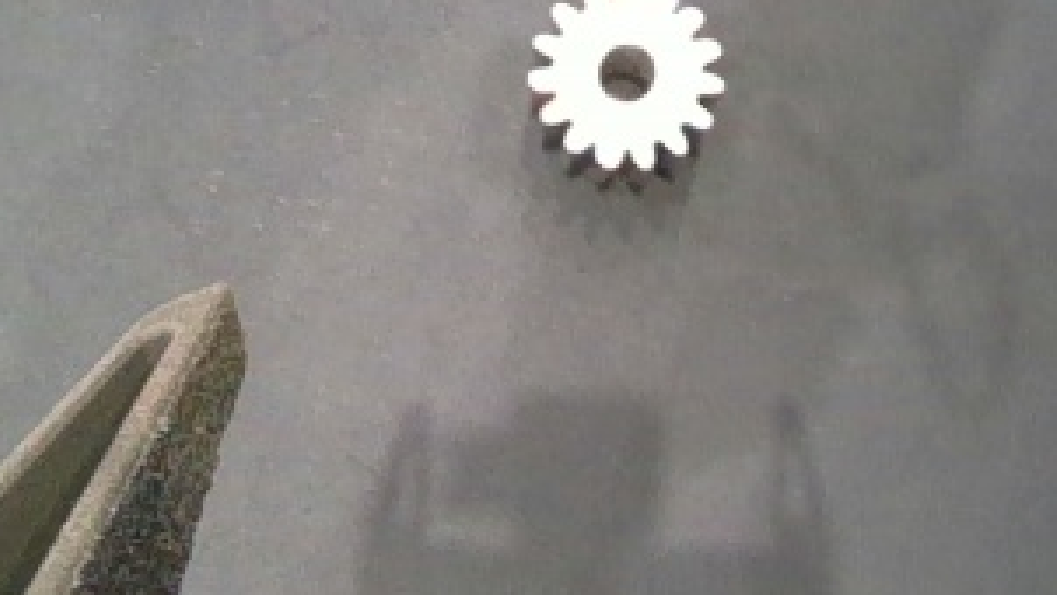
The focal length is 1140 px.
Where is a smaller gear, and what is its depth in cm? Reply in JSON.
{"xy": [624, 78], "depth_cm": 31.9}
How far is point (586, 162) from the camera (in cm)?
31.5
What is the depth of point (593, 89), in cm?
29.4
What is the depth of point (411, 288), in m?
0.321
